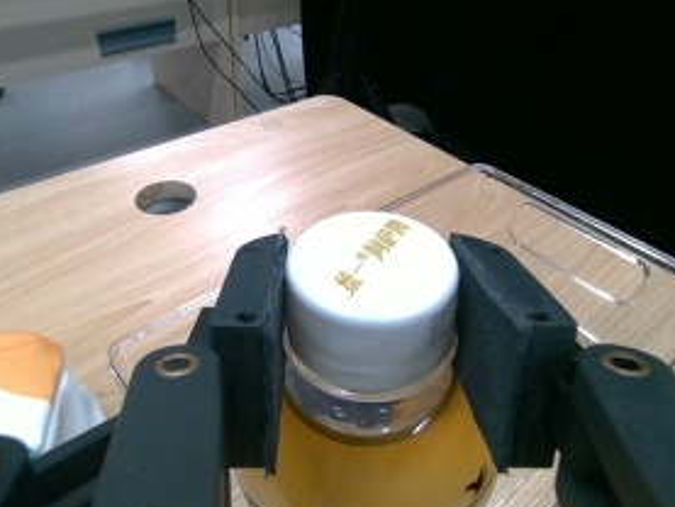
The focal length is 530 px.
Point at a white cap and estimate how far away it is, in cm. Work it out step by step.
Position in the image: (371, 262)
Opposite edges: (286, 302), (454, 302)
Apparent size = 454 - 286 = 168 px
Actual size ≈ 2.6 cm
Distance = focal length · actual size / apparent size = 530 · 2.6 / 168 = 8.2 cm
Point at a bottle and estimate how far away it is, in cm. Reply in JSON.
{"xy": [386, 464], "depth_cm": 8.3}
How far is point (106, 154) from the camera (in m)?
1.642
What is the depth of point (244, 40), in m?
1.670
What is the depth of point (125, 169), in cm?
47.5
